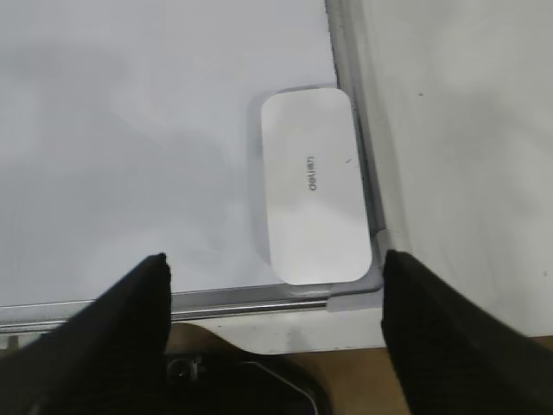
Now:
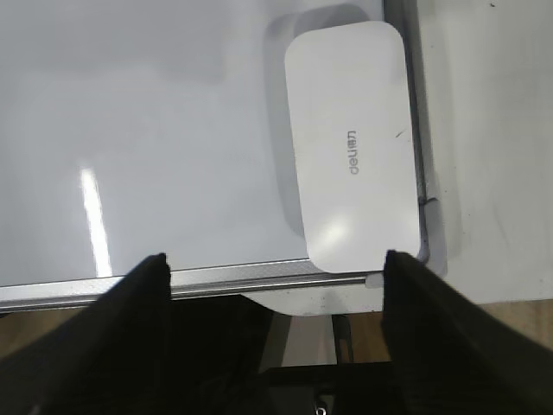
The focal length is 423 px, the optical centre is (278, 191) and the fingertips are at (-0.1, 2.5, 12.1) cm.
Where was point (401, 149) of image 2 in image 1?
[350, 173]
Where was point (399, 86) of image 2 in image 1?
[346, 123]
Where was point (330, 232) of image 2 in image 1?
[294, 248]
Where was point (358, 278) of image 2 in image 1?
[319, 302]
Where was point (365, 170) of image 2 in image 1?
[322, 189]
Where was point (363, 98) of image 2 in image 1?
[319, 131]
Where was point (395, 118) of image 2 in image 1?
[344, 148]
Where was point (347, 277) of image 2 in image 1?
[310, 301]
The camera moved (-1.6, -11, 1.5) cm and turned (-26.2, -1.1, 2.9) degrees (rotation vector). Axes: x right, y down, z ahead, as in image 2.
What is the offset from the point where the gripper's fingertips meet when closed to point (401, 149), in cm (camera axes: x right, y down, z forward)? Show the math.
Same point in image 1: (350, 173)
Lens distortion: small
Corrected for the turn = (350, 173) rotated by (26.2, 1.1, -2.9) degrees = (363, -45)
Parallax in y = -45 − 149 = -194 px
Pixels from centre = -45 − 191 = -236 px
Depth = (focal length × move down − pixels from centre × move ahead) ÷ parallax = (423 × (-11) − (-236) × 1.5) ÷ (-194) = (-4653 − (-354)) ÷ (-194) = -4299 ÷ (-194) = 22.2 cm
Right of the camera = (x − centre x) × depth ÷ focal length = (401 − 278) × 22.2 ÷ 423 = 6.5 cm
Down from the camera = (y − centre y) × depth ÷ focal length = (149 − 191) × 22.2 ÷ 423 = -2.2 cm
From the fingertips = (right, down, depth) − fingertips = (6.5, -2.2, 22.2) − (-0.1, 2.5, 12.1) = (6.6, -4.7, 10.1) cm
Between the fingers? no
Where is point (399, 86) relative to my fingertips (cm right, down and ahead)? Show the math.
Same point in image 1: (346, 123)
Lens distortion: small
Corrected for the turn = (346, 123) rotated by (26.2, 1.1, -2.9) degrees = (360, -114)
Parallax in y = -114 − 86 = -200 px
Pixels from centre = -114 − 191 = -305 px
Depth = (focal length × move down − pixels from centre × move ahead) ÷ parallax = (423 × (-11) − (-305) × 1.5) ÷ (-200) = (-4653 − (-457.5)) ÷ (-200) = -4195.5 ÷ (-200) = 21.0 cm
Right of the camera = (x − centre x) × depth ÷ focal length = (399 − 278) × 21.0 ÷ 423 = 6.0 cm
Down from the camera = (y − centre y) × depth ÷ focal length = (86 − 191) × 21.0 ÷ 423 = -5.2 cm
From the fingertips = (right, down, depth) − fingertips = (6.0, -5.2, 21.0) − (-0.1, 2.5, 12.1) = (6.1, -7.7, 8.9) cm
Between the fingers? no
